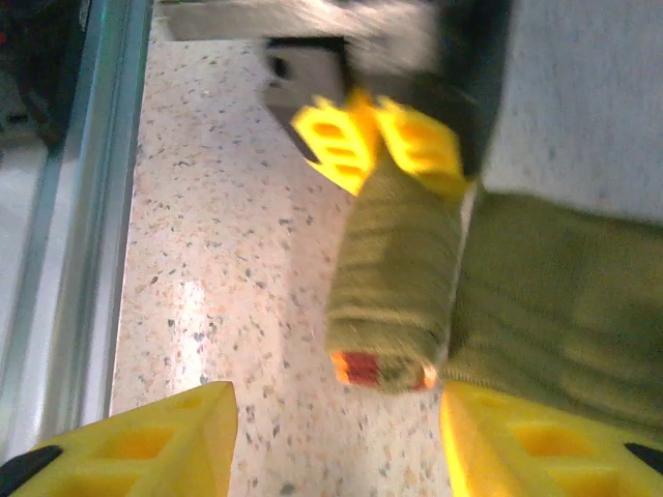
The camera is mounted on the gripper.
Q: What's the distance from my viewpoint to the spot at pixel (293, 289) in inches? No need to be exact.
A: Judging by eye, the spot at pixel (293, 289) is 6 inches from the camera.
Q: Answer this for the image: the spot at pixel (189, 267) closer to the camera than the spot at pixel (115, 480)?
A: no
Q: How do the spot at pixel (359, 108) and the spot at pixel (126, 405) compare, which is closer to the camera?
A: Depth-wise, of the spot at pixel (359, 108) and the spot at pixel (126, 405), the nearer is the spot at pixel (359, 108).
